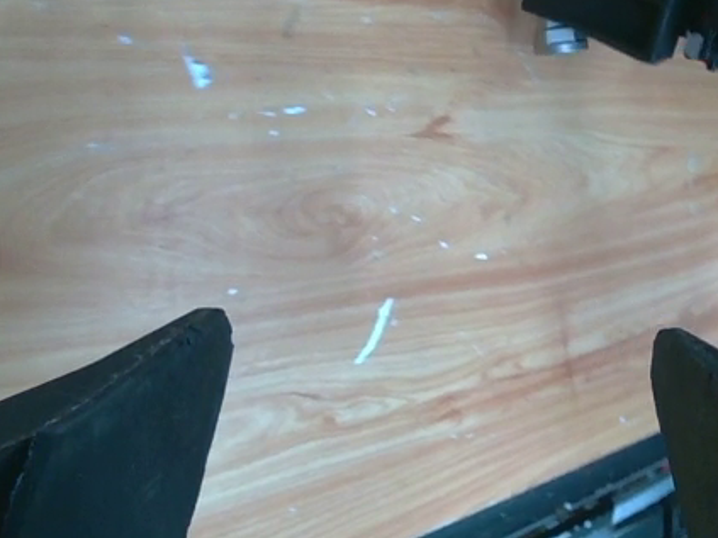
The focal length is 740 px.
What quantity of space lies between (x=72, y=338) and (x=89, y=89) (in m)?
0.09

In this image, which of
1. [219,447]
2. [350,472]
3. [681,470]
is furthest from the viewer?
[350,472]

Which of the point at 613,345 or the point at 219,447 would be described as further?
the point at 613,345

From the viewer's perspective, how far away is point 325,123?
0.32 meters

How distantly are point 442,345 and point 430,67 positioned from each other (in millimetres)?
135

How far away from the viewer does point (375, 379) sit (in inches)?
13.61

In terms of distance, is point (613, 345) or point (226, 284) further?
point (613, 345)

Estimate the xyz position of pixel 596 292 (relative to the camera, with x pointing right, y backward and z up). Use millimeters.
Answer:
(142, -424, -14)

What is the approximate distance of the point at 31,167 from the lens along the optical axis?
0.26 meters

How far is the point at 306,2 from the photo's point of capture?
0.30 m

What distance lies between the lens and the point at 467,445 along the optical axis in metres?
0.38

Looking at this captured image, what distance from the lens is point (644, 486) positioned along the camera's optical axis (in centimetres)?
47.6

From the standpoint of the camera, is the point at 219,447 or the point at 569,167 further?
the point at 569,167

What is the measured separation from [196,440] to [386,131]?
0.22 metres

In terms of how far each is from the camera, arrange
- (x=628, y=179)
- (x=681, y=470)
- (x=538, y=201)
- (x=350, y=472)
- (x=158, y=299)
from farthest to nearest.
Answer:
(x=628, y=179) → (x=538, y=201) → (x=350, y=472) → (x=158, y=299) → (x=681, y=470)

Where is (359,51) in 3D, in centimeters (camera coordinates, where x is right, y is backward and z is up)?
(0.1, -32.1, 9.5)

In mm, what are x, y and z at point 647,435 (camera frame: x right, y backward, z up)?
(190, -467, -110)

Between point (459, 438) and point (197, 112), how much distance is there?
0.21m

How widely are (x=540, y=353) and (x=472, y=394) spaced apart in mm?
52

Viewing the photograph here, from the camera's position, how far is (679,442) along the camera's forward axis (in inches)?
4.90

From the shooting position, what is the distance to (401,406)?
1.167ft

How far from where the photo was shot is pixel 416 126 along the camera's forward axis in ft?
1.12

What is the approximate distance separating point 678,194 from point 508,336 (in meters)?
0.17
